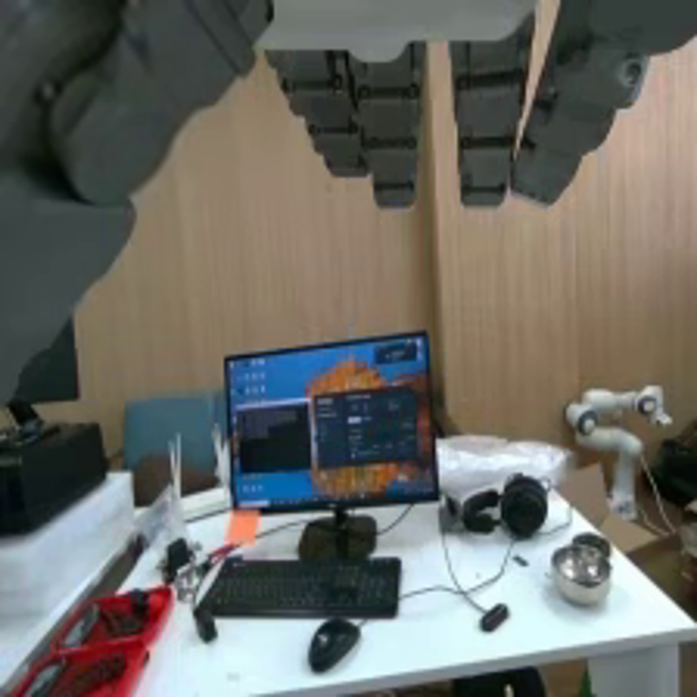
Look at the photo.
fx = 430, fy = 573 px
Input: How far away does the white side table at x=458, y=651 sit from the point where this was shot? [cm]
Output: It's 76.4 cm away.
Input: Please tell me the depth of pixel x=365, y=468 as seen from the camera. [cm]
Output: That's 109.7 cm.
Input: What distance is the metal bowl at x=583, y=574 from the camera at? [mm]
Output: 836 mm.
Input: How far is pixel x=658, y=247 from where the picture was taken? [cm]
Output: It's 273.9 cm away.
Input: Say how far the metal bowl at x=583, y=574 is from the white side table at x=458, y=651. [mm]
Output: Close to 285 mm.
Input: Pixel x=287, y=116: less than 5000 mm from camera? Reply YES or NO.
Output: YES
